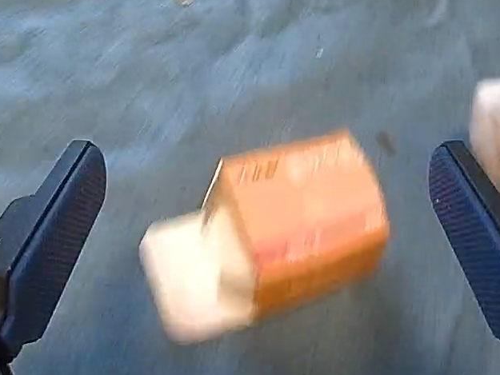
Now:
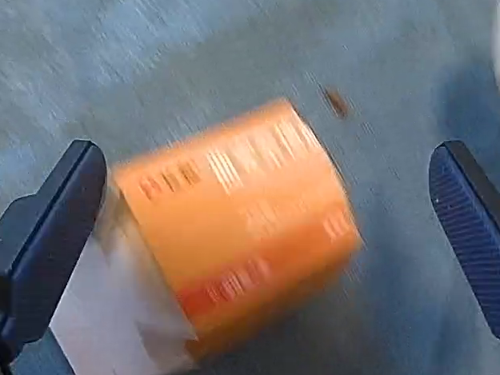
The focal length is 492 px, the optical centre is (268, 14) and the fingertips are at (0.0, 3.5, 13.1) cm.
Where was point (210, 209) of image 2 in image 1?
[282, 194]
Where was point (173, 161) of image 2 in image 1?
[259, 159]
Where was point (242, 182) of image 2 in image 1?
[307, 179]
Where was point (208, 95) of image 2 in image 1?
[290, 125]
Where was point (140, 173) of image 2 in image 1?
[237, 165]
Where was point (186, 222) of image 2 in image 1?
[263, 201]
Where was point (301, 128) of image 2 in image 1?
[354, 151]
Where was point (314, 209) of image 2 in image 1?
[358, 206]
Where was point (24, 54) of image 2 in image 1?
[152, 84]
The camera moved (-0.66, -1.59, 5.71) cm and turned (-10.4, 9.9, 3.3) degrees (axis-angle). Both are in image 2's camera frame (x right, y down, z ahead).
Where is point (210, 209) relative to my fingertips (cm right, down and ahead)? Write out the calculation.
Same point in image 1: (282, 194)
Lens distortion: significant, but it mostly cancels in the depth
Corrected for the turn = (282, 194) rotated by (10.4, -9.9, -3.3) degrees = (205, 100)
Disparity in y = 100 - 209 = -109 px
Pixels from centre = 100 - 14 = 86 px
Depth = (focal length * move down - pixels from centre * move ahead) / disparity = (492 * (-1.59) - 86 * 5.71) / (-109) = (-782.28 - 491.06) / (-109) = -1273.34 / (-109) = 11.7 cm
Right of the camera ~ -1.5 cm
Down from the camera ~ 4.9 cm
Offset = (right, down, depth) - fingertips = (-1.5, 4.9, 11.7) - (0.0, 3.5, 13.1) = (-1.5, 1.4, -1.4) cm
Between the fingers? maybe
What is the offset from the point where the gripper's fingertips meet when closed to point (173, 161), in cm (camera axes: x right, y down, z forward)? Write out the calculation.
Same point in image 1: (259, 159)
Lens distortion: small
Corrected for the turn = (259, 159) rotated by (10.4, -9.9, -3.3) degrees = (180, 70)
Disparity in y = 70 - 161 = -91 px
Pixels from centre = 70 - 14 = 56 px
Depth = (focal length * move down - pixels from centre * move ahead) / disparity = (492 * (-1.59) - 56 * 5.71) / (-91) = (-782.28 - 319.76) / (-91) = -1102.04 / (-91) = 12.1 cm
Right of the camera ~ -2.4 cm
Down from the camera ~ 3.8 cm
Offset = (right, down, depth) - fingertips = (-2.4, 3.8, 12.1) - (0.0, 3.5, 13.1) = (-2.4, 0.3, -1.0) cm
Between the fingers? maybe
